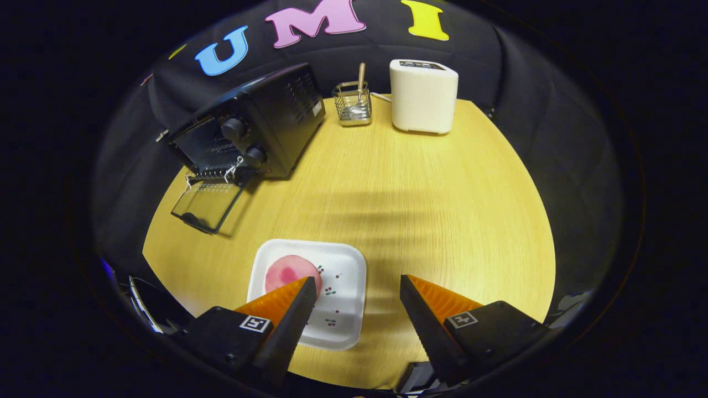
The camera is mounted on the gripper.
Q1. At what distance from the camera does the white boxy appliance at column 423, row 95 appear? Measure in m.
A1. 0.239m

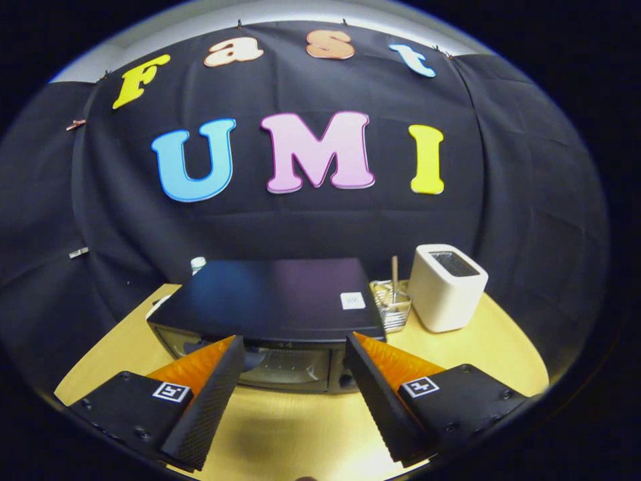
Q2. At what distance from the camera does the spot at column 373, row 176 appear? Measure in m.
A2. 0.717m

